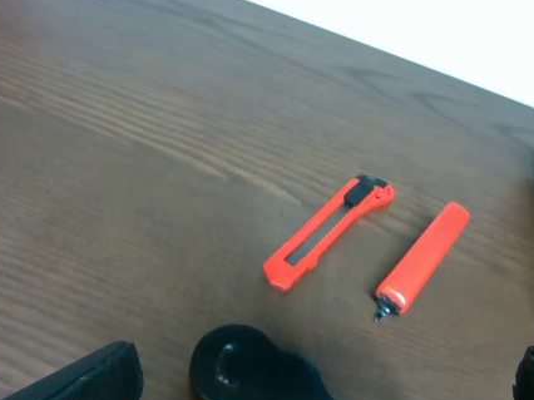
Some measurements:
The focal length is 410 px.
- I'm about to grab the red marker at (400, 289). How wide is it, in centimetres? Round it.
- roughly 2 cm
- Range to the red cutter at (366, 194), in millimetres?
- roughly 326 mm
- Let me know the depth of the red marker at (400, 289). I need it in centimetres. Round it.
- roughly 25 cm
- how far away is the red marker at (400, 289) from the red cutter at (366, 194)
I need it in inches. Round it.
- roughly 4 in
